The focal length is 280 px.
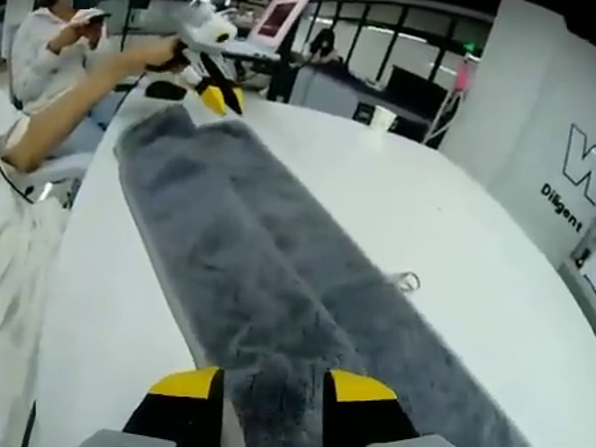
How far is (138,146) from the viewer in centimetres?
33.3

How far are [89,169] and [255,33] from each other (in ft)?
2.686

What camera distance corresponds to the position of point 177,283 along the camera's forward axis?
198 mm

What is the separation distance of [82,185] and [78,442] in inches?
10.54

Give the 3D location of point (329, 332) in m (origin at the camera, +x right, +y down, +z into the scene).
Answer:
(0.026, 0.082, 0.202)

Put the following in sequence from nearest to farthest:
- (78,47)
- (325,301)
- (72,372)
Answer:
(72,372), (325,301), (78,47)

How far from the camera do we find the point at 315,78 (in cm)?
254.3

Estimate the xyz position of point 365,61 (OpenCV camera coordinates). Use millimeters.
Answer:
(1249, -2836, 4259)

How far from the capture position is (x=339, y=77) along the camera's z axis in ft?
8.079

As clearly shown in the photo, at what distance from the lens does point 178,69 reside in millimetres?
384

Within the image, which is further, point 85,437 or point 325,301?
point 325,301

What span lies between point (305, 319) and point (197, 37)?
42.4 cm

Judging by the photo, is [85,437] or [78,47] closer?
[85,437]

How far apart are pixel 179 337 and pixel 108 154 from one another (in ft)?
0.938

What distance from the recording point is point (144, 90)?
564 millimetres

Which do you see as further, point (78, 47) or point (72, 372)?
point (78, 47)

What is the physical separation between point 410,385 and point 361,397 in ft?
0.478

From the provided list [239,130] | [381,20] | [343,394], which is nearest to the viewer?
[343,394]

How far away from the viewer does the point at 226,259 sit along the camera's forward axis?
229mm

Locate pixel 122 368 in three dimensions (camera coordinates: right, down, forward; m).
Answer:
(-0.108, 0.090, 0.134)

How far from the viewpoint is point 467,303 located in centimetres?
31.3

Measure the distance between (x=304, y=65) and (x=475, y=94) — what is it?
1.817m

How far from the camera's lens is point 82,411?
3.93 inches
